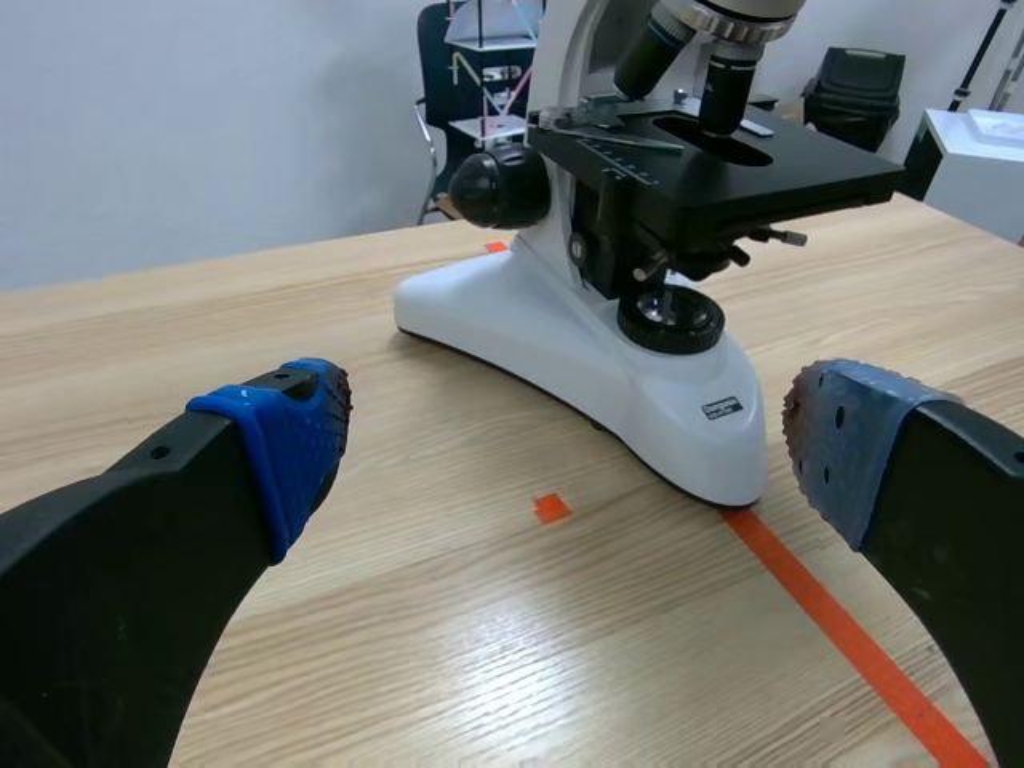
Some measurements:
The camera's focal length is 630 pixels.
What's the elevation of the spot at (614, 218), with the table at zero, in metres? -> 0.165
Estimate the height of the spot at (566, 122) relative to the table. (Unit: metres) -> 0.189
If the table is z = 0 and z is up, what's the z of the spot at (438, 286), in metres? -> 0.050
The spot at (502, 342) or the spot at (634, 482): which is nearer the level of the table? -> spot at (634, 482)
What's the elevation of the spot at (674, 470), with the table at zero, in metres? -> 0.025
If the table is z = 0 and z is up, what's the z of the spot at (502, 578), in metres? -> 0.000
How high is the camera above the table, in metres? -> 0.287
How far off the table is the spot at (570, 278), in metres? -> 0.081
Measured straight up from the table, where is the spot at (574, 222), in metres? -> 0.113
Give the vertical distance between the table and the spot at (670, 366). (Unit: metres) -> 0.069
